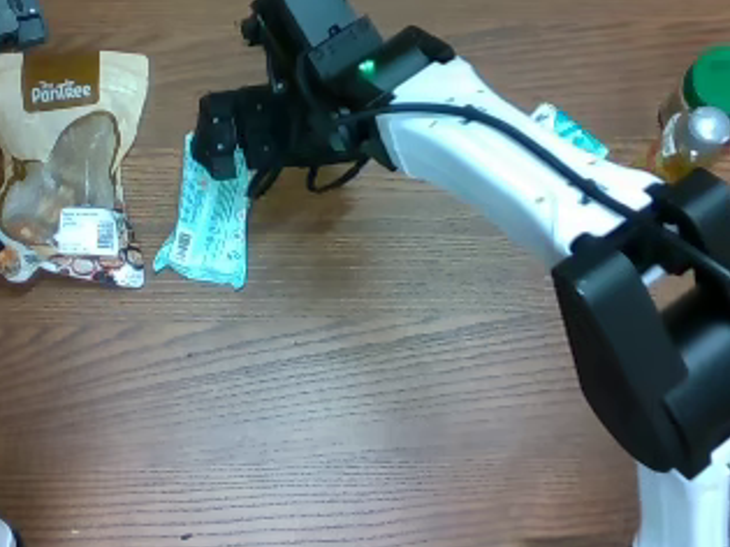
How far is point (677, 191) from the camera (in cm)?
49.7
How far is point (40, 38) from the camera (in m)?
0.736
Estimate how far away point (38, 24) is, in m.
0.734
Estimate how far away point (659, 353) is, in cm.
48.4
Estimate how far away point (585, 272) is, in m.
0.480
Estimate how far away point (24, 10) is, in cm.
73.4
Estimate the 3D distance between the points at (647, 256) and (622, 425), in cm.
8.6
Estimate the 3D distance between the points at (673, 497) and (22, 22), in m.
0.509
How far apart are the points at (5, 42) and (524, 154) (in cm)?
36.5
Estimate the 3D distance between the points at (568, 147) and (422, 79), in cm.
11.0
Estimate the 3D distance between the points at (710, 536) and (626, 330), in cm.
19.9
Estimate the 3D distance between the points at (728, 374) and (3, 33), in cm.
48.6
